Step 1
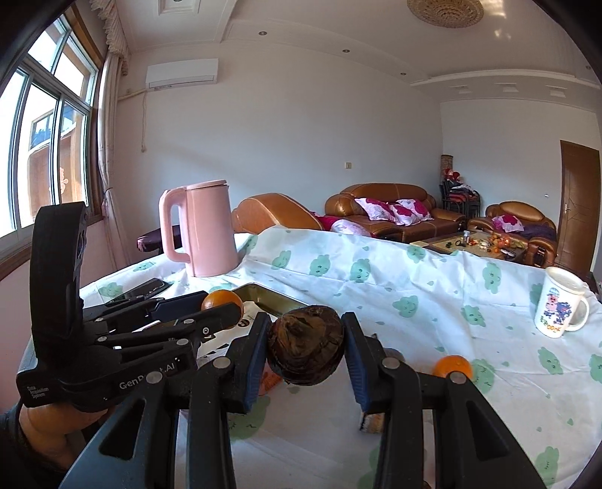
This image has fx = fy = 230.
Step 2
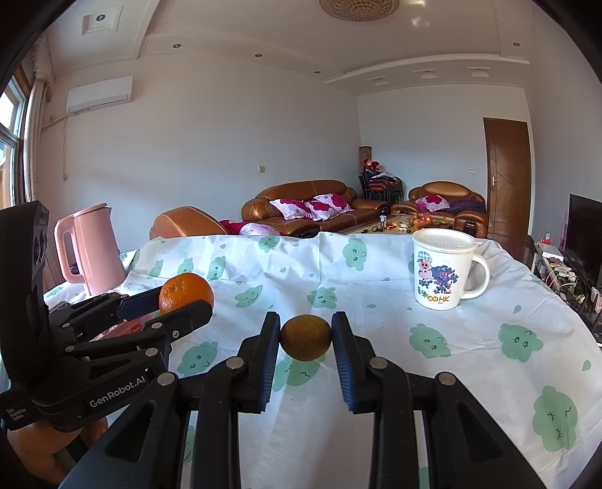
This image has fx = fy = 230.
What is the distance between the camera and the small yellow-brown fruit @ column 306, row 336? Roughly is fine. 11 cm.
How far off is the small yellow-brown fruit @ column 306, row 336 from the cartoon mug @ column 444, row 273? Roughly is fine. 23 cm.
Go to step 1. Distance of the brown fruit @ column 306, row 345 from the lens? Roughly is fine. 9 cm.
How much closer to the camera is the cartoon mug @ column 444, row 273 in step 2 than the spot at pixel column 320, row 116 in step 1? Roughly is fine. 231 cm.
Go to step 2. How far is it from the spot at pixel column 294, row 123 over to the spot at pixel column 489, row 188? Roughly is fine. 345 cm.
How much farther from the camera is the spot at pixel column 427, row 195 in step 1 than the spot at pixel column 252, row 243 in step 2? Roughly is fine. 294 cm.
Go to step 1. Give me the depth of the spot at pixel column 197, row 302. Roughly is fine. 19 cm.
